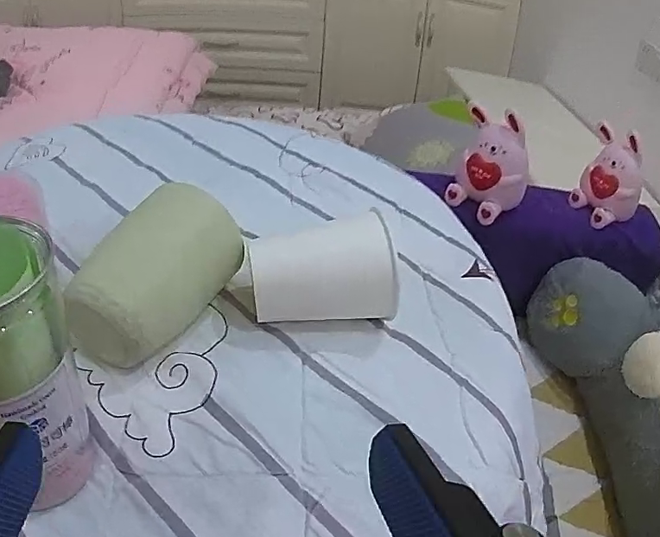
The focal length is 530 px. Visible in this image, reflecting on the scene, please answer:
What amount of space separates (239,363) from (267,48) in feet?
6.223

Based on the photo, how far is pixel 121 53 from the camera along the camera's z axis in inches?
50.32

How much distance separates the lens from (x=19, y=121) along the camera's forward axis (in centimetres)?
91.8

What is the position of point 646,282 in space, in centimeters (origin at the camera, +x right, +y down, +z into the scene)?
(56.1, 1.6, 81.4)

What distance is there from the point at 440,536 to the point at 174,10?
6.962 feet

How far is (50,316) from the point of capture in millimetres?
175

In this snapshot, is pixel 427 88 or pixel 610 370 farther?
pixel 427 88

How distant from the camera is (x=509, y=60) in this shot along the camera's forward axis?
80.18 inches

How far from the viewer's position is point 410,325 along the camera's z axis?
356mm

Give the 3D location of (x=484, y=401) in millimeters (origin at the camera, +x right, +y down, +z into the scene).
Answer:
(98, 79, 314)

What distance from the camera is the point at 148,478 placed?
24.1cm

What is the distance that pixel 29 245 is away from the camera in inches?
6.97

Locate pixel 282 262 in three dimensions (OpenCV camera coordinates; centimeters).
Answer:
(-2.8, -0.4, 31.5)

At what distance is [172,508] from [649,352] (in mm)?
656

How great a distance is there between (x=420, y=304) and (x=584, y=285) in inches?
19.47

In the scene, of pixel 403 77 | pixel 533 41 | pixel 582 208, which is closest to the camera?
pixel 582 208

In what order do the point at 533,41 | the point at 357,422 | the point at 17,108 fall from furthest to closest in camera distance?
the point at 533,41 → the point at 17,108 → the point at 357,422

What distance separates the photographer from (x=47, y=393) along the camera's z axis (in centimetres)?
18.3

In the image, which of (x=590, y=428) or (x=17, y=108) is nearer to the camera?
(x=590, y=428)

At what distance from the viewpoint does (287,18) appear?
189.6 cm

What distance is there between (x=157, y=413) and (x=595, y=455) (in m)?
0.669

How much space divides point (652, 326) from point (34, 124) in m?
1.148
